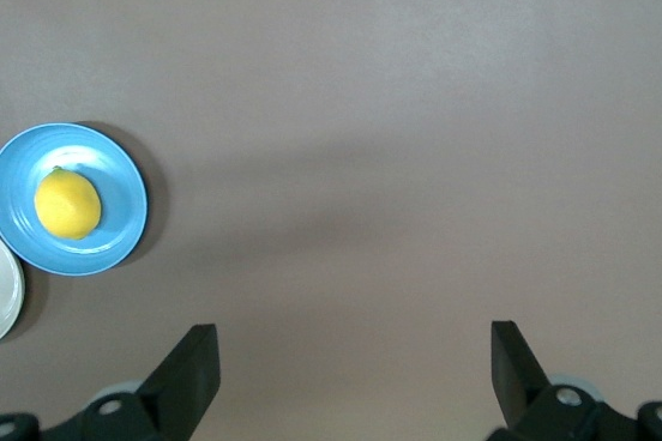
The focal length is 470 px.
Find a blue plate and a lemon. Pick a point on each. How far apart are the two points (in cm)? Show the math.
Blue plate: pixel (114, 218), depth ≈ 59.3 cm
Lemon: pixel (67, 205), depth ≈ 54.1 cm
Difference across the image ≈ 3.3 cm
Depth difference = 59.3 - 54.1 = 5.2 cm
Straight-line distance = √(difference across the image² + depth difference²) = √(3.3² + 5.2²) = 6.2 cm
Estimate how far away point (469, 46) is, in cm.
57.4
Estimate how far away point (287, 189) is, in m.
0.602
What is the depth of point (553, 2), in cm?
56.5
